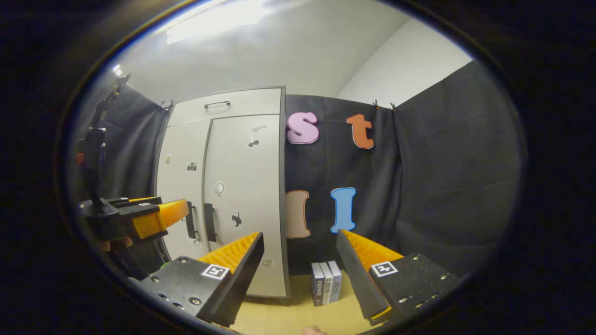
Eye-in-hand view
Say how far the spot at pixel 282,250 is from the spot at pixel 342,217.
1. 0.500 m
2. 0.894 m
1
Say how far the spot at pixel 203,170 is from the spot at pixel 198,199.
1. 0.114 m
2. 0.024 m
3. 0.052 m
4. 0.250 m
1
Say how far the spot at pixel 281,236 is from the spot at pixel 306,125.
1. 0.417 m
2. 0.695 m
2
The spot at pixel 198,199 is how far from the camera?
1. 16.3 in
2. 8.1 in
1
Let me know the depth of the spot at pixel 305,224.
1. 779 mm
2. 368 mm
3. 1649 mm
1
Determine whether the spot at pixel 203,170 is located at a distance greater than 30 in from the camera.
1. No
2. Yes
1
